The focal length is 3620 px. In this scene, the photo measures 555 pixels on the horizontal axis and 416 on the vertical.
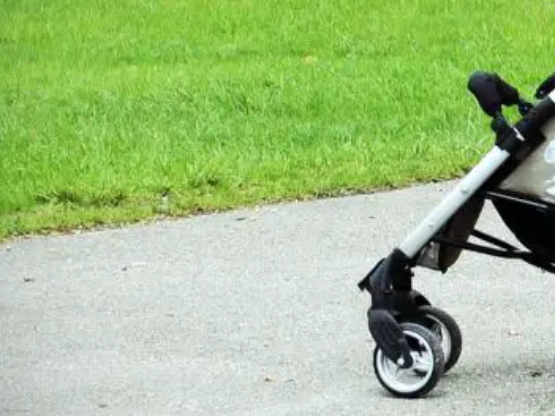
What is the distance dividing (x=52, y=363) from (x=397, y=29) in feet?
49.1

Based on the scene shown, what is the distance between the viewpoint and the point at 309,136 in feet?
66.6

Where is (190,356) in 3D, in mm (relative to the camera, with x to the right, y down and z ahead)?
(-312, 533, 13007)

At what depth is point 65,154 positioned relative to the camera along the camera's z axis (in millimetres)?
19654

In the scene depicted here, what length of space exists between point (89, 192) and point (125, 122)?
153 inches

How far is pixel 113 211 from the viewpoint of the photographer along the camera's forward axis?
17.2 meters

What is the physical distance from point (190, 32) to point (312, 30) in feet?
3.38

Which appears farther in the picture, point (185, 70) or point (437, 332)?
point (185, 70)

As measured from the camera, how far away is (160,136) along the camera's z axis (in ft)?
67.5

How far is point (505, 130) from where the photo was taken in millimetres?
11563

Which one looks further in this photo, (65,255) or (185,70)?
(185,70)

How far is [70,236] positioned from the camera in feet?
54.1

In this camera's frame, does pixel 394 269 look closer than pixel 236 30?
Yes

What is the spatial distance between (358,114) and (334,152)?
2.24 m

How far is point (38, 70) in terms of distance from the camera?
25507 mm

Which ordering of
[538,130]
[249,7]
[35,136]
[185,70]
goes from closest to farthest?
[538,130], [35,136], [185,70], [249,7]

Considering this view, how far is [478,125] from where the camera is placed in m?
20.6

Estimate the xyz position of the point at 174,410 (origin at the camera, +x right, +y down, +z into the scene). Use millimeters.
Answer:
(-334, 659, 11797)

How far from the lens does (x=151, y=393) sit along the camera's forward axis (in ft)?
40.0

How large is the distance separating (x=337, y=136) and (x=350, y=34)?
7.16 metres

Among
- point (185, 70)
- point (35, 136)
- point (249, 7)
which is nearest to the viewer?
point (35, 136)

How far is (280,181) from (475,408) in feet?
21.2

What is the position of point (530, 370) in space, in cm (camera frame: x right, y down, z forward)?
(87, 56, 1250)
